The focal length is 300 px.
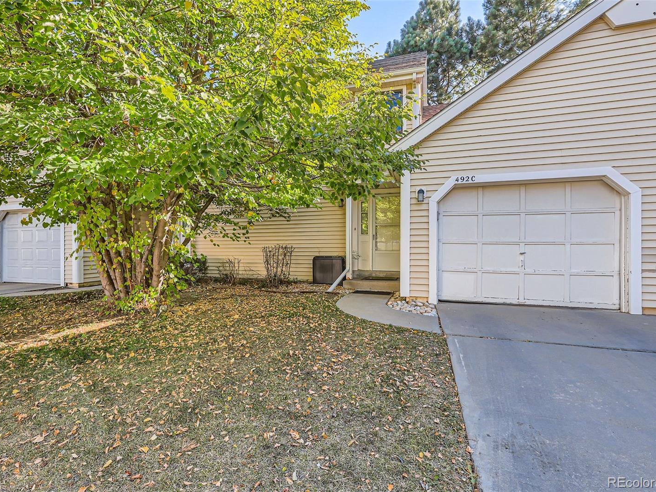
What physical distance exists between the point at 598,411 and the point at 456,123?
4677mm

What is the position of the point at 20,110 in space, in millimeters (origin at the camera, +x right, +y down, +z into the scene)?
(-3111, -1375, 2920)

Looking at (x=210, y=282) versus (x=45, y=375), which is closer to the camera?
(x=45, y=375)

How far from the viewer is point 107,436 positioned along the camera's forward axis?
202 centimetres

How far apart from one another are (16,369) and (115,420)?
1801 mm

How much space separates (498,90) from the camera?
17.7 ft

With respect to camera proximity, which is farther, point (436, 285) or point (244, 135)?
point (436, 285)

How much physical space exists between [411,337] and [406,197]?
283cm

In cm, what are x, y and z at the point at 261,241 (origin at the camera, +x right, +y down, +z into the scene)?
(-196, -13, 876)

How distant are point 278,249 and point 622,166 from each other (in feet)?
22.4

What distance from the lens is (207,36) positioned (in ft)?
15.9

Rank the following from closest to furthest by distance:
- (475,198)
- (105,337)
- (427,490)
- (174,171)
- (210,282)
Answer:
1. (427,490)
2. (174,171)
3. (105,337)
4. (475,198)
5. (210,282)

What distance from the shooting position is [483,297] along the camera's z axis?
5.68 metres

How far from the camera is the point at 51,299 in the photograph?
20.1 ft

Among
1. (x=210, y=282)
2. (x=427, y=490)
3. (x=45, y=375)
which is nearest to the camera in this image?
(x=427, y=490)

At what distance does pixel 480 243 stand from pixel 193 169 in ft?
16.8

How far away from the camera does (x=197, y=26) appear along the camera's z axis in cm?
439

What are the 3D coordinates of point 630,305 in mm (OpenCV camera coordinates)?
(4684, 922, 4978)

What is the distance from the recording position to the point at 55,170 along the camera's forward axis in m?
2.58

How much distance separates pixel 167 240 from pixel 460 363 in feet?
14.6

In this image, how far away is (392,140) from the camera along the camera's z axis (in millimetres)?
3829

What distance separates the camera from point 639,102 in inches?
195

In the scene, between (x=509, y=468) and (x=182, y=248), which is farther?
(x=182, y=248)
